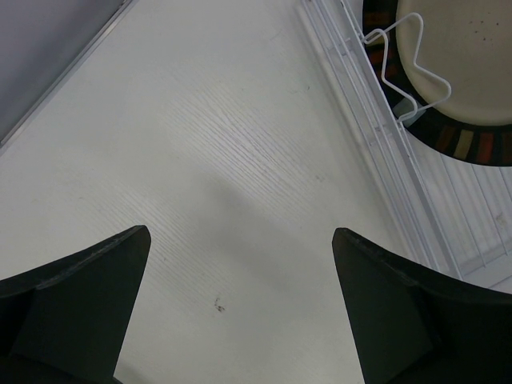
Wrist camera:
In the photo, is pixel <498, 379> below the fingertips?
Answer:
Yep
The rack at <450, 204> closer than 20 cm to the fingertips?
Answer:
Nope
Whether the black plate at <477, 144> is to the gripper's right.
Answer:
Yep
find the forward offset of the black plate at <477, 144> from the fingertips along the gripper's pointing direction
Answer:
15.5 cm
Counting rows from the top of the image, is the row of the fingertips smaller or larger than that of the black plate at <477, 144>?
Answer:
Larger
